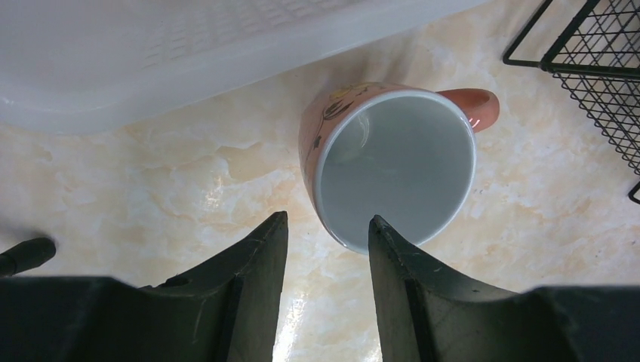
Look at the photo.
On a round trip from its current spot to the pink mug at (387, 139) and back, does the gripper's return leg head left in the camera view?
yes

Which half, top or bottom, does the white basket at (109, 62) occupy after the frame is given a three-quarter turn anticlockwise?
top

